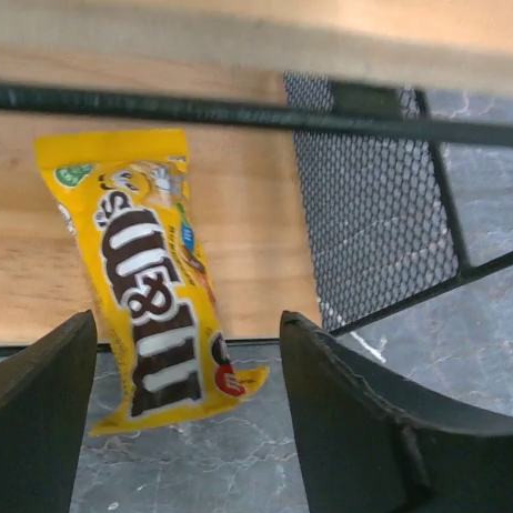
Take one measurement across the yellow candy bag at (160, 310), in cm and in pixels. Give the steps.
True size ~ 11.5 cm
Opposite edges: (125, 131), (183, 420)
Apparent size = sqrt((183 - 125)**2 + (420 - 131)**2) = 295 px
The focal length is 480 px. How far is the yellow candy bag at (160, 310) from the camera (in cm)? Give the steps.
Distance from the camera = focal length * true size / apparent size = 480 * 11.5 / 295 = 18.7 cm
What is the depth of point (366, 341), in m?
0.229
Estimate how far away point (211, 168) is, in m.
0.223
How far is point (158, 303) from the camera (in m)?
0.160
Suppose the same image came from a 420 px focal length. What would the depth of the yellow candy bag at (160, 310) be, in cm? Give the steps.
Distance from the camera = focal length * true size / apparent size = 420 * 11.5 / 295 = 16.4 cm
